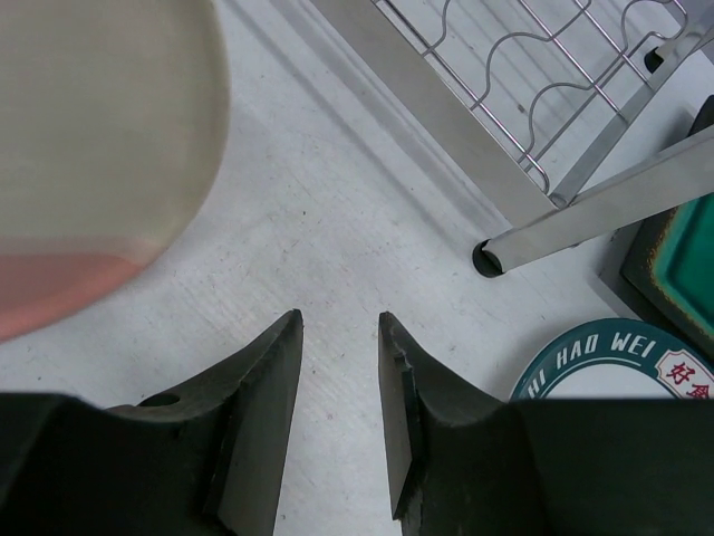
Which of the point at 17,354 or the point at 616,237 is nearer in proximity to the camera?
the point at 17,354

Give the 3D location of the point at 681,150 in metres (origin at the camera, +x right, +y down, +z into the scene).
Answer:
(0.115, -0.044, 0.153)

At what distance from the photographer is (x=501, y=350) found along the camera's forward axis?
261 millimetres

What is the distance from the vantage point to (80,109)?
0.220 m

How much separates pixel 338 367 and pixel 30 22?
0.233 meters

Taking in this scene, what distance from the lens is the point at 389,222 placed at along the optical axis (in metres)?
0.257

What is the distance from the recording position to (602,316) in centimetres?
29.1

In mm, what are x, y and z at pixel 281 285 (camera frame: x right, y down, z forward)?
(-40, 6, 229)

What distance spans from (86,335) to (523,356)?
23.5 centimetres

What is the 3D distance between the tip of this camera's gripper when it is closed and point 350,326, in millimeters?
86

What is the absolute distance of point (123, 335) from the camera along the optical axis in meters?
0.201

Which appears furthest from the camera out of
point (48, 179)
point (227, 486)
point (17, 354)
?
point (48, 179)

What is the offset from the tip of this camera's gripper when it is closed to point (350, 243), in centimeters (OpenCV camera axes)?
(0.3, -3.4, 9.7)

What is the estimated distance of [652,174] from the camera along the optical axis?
16.3 centimetres

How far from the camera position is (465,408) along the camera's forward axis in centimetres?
7.2

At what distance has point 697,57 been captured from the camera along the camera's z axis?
39.2cm

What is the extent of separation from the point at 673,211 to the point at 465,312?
0.183 metres

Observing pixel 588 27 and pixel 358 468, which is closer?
pixel 358 468

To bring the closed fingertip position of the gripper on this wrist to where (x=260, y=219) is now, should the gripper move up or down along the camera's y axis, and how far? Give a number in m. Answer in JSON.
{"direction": "up", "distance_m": 0.046}

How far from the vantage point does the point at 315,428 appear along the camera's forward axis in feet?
0.714

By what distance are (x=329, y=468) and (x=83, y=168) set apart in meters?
0.193

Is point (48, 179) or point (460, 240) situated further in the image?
point (460, 240)

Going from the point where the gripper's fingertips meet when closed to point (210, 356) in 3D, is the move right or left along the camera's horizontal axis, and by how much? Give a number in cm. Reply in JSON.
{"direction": "left", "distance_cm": 6.5}

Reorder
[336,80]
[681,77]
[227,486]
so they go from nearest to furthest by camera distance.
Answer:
[227,486], [336,80], [681,77]

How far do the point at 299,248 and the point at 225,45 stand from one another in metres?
0.127

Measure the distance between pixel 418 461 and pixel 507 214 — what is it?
0.186m

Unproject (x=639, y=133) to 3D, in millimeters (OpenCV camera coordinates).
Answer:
(225, -113, 345)
